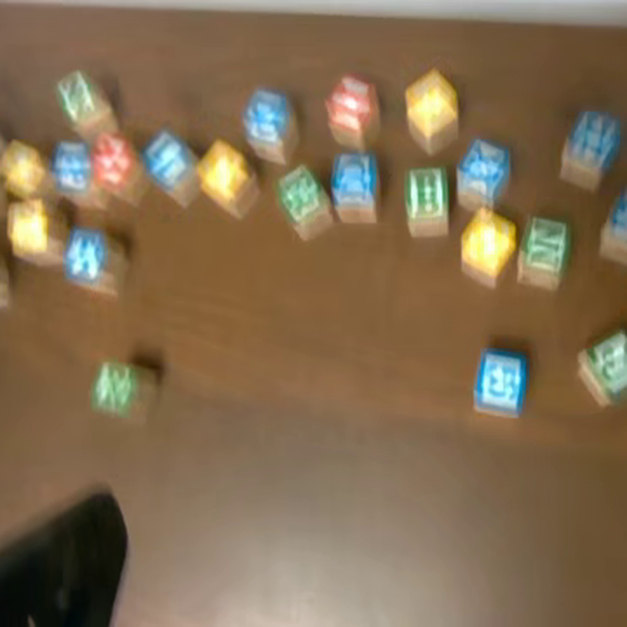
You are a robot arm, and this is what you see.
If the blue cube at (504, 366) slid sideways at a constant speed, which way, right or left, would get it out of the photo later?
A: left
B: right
A
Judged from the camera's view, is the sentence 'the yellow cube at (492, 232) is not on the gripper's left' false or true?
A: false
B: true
B
